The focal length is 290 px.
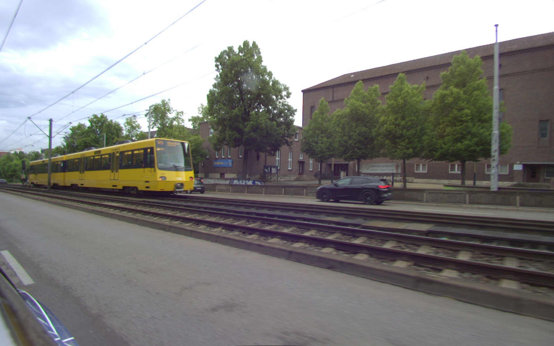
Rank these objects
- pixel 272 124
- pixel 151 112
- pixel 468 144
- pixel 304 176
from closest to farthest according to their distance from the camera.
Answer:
1. pixel 468 144
2. pixel 272 124
3. pixel 304 176
4. pixel 151 112

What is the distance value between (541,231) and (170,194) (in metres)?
16.9

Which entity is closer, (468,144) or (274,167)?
(468,144)

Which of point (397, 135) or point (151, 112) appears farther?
point (151, 112)

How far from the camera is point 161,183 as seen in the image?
52.0 ft

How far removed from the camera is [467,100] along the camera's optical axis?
23346mm

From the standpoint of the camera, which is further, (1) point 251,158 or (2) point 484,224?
(1) point 251,158

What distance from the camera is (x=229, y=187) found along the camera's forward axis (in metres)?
27.9

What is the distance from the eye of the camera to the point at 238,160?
38526mm

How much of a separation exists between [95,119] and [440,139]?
232 feet

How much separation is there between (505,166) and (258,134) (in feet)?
105

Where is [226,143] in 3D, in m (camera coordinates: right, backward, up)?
(-5.62, -35.12, 3.43)

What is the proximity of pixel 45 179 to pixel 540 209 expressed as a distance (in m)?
43.9

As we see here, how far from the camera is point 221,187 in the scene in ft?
93.9

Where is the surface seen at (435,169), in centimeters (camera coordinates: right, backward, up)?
(2335, -4135, 40)

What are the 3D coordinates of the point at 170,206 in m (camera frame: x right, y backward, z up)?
(-4.82, -13.58, -1.60)

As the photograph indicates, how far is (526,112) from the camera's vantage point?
3521cm

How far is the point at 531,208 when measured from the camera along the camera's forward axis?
14.1 meters

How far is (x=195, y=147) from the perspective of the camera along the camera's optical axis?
57.1 ft

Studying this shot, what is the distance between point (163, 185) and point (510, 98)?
42328mm

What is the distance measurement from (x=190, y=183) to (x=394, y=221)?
11.4 metres

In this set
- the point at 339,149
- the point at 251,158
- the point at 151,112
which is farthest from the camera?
the point at 151,112

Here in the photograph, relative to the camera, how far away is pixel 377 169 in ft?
97.1
